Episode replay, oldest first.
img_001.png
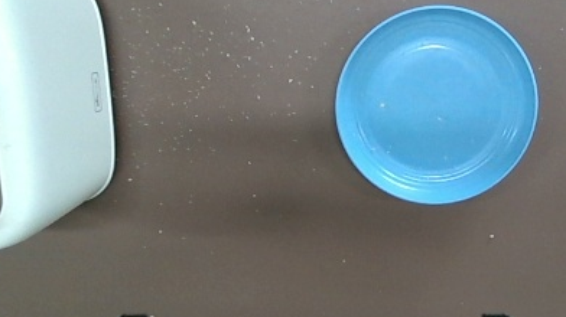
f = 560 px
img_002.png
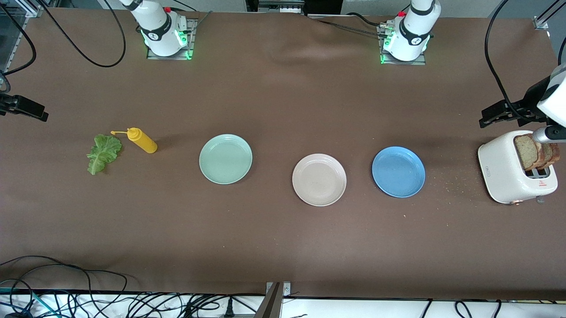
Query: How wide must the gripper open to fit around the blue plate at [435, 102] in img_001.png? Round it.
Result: 20 centimeters
